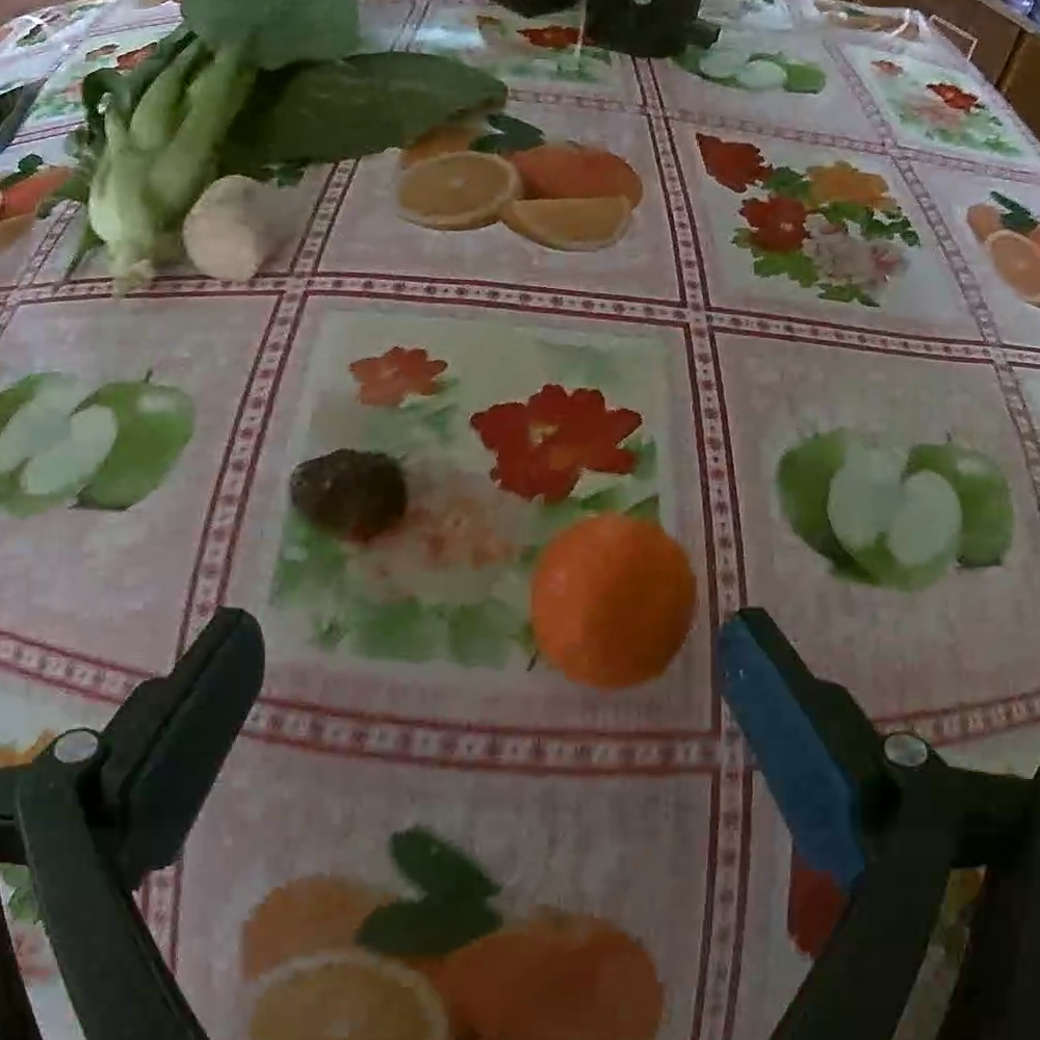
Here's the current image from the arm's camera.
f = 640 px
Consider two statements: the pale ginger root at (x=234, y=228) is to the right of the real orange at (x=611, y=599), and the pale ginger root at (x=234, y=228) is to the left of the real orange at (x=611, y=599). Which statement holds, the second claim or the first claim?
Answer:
the second claim
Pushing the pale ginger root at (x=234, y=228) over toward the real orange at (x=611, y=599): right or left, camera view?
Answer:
right
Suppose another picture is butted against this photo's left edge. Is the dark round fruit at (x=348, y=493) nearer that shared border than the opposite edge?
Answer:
yes
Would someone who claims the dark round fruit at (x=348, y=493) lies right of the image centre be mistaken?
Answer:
yes
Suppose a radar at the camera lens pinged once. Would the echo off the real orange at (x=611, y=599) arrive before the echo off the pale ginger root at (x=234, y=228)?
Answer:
yes
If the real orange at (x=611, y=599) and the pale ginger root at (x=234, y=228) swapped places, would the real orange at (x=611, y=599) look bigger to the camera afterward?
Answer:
no
